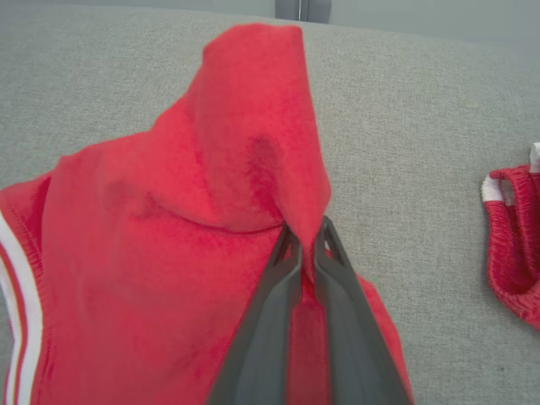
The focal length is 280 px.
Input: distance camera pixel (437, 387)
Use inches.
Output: 6.2 in, roughly.
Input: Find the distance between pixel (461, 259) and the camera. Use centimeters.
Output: Around 18.1 cm.
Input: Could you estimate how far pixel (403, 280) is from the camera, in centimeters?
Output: Looks like 17.8 cm.
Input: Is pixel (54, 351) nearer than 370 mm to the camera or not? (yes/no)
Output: yes
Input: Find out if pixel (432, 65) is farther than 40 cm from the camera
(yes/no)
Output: no
